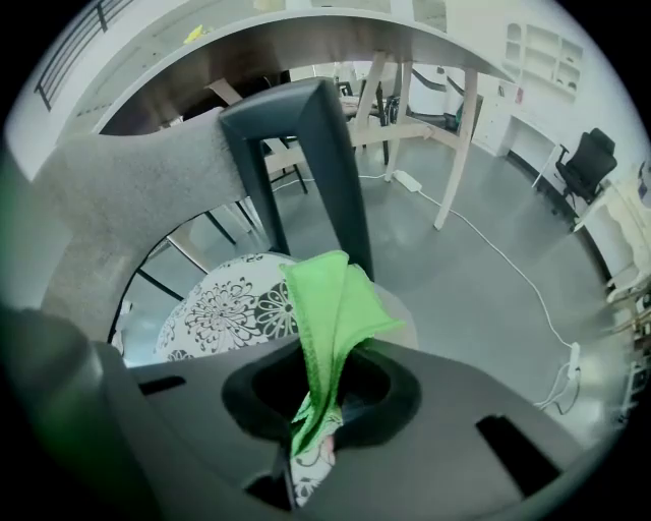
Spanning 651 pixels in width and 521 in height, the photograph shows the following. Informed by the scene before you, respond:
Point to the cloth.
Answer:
(329,304)

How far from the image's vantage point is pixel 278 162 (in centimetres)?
44.9

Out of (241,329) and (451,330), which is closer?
(241,329)

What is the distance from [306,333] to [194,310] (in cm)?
20.9

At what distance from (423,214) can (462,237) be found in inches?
9.35

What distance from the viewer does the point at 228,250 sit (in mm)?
860

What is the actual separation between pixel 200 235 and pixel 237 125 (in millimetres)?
1266

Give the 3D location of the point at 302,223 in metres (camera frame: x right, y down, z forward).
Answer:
(-0.126, -0.199, 0.855)

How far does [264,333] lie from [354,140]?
1.974ft

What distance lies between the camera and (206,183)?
0.485 feet

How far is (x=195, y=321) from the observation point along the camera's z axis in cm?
17.8

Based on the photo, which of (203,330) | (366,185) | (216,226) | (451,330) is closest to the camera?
(203,330)

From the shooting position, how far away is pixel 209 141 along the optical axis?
0.108 metres

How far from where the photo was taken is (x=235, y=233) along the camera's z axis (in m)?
0.927

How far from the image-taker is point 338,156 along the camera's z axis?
0.104 metres

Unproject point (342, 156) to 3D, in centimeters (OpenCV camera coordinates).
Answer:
(1.3, -7.8, 10.4)

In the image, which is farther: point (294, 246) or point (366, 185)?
point (366, 185)

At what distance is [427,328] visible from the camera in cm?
46.8
